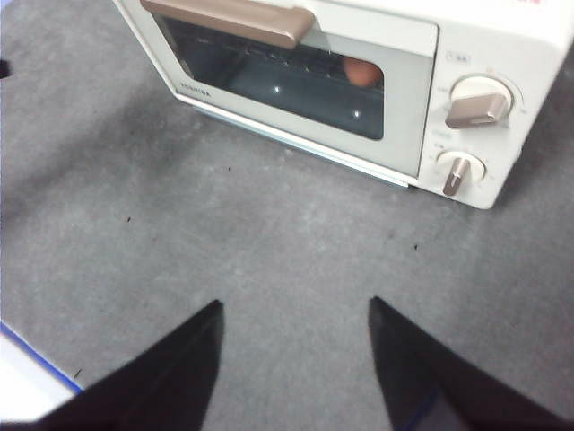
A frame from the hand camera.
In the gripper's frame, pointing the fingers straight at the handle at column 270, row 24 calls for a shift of 1.5 centimeters left and 9.1 centimeters up.
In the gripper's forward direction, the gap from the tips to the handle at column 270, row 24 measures 17.7 centimeters.
